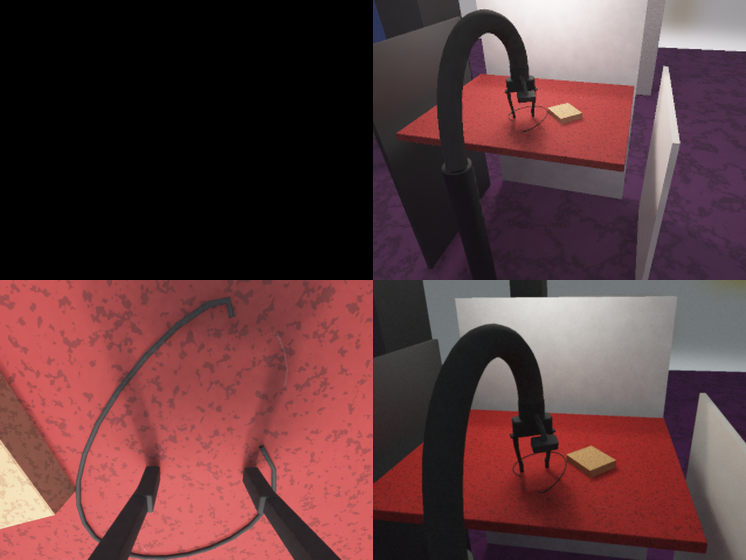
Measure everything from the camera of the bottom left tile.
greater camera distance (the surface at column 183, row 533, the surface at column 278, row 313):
The surface at column 183, row 533
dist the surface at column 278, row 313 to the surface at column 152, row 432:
10.7 centimetres
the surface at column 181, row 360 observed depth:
10.5 centimetres
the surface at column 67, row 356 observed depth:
10.4 centimetres
